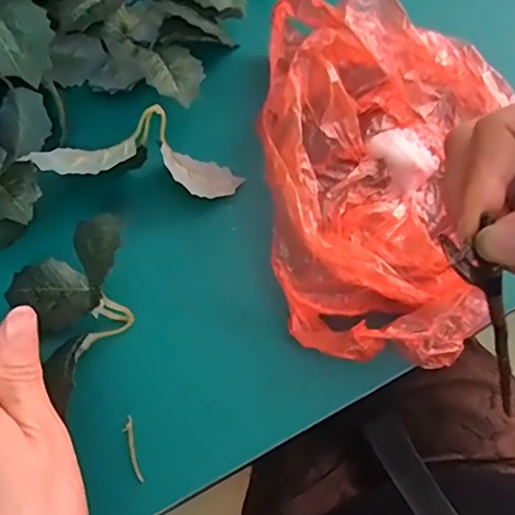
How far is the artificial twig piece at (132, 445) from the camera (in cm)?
28.0
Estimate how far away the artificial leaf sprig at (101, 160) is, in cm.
31.5
